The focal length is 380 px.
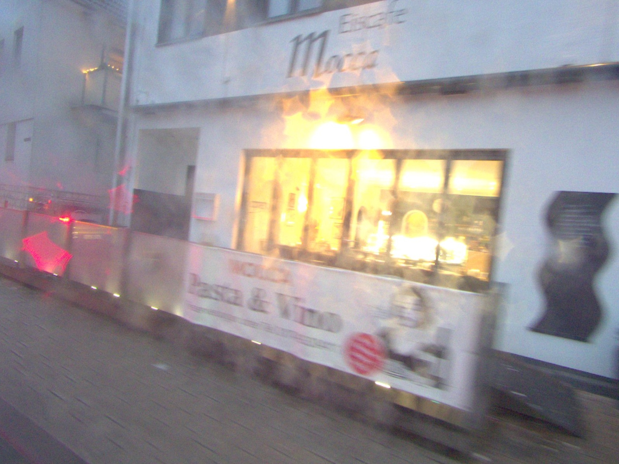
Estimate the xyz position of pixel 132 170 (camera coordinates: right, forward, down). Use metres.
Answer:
(-3.84, 8.51, -1.29)

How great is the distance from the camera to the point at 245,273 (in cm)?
369

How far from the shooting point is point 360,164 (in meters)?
5.75

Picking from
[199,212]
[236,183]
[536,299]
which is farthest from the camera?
[199,212]

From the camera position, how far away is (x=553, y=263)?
4.24 metres

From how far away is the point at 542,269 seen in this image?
429cm

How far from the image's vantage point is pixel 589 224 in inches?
160

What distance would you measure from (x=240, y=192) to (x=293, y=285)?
12.7 ft

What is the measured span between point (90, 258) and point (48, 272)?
1183mm

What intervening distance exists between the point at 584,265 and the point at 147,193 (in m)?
8.21

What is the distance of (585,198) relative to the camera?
4104 mm

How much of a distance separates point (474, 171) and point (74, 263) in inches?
303

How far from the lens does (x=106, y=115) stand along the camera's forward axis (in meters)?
11.8

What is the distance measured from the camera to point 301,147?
20.2 feet

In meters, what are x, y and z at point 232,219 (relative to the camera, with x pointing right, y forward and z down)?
(-1.37, 6.89, -0.20)

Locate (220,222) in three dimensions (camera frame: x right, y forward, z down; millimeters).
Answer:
(-1628, 7051, -167)

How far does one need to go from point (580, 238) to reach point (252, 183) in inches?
200

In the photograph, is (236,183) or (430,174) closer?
(236,183)

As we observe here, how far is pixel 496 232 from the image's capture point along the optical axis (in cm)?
466

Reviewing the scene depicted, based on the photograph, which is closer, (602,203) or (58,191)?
(602,203)

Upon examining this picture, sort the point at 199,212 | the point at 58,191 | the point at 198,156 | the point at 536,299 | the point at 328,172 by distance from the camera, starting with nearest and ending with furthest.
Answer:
the point at 536,299 → the point at 199,212 → the point at 198,156 → the point at 328,172 → the point at 58,191

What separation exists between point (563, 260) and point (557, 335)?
0.82 meters

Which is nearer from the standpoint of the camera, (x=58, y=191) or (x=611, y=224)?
(x=611, y=224)
